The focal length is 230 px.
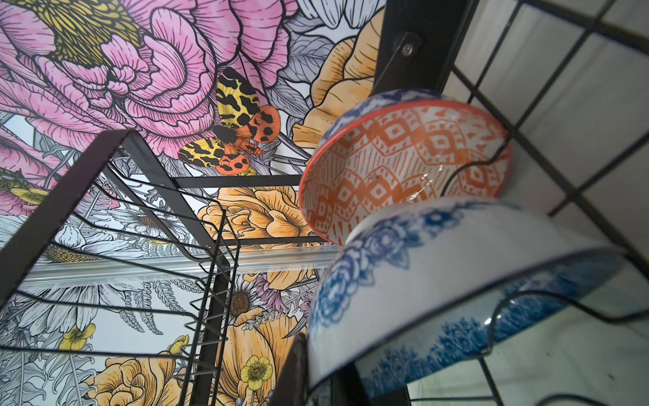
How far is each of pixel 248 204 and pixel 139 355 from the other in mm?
399

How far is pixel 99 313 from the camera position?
0.532 meters

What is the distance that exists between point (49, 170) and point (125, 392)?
42.4cm

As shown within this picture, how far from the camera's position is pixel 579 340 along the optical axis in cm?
8.9

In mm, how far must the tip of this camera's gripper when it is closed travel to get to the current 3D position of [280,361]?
475

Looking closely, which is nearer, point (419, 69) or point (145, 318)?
point (419, 69)

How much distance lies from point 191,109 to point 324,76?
0.149m

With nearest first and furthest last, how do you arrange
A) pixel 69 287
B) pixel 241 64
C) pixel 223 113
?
pixel 241 64 → pixel 223 113 → pixel 69 287

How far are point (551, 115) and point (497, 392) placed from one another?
139 millimetres

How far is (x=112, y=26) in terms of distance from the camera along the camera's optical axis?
187 mm

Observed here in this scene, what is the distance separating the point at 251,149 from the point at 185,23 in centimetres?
13.5

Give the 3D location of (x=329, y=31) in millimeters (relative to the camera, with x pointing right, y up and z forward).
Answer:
(9, 147, 199)

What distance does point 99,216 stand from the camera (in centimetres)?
40.9

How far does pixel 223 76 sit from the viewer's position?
0.225 metres

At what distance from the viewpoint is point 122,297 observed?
549mm

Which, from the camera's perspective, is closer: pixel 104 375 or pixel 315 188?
pixel 315 188

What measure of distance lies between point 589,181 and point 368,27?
0.618 feet

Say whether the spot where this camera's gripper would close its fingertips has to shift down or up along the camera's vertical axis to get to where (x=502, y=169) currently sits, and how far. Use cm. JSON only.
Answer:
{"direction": "up", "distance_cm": 7.1}

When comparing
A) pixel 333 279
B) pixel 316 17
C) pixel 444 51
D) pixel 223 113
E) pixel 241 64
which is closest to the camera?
pixel 333 279

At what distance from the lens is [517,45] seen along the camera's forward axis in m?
0.107

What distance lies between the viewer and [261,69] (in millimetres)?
221

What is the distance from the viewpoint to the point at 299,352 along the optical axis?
0.077 meters

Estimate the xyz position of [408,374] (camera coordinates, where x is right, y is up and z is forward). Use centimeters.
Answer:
(5.0, -8.5, 12.7)

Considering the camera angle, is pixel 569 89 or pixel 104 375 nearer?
pixel 569 89

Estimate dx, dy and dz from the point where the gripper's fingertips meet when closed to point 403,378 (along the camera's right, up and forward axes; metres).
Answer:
(0.047, -0.035, 0.031)

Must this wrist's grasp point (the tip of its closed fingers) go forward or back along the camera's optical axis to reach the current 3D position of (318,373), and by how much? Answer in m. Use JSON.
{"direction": "back", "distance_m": 0.031}

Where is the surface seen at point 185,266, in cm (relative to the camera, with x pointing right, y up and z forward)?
(-33.1, -12.5, 56.4)
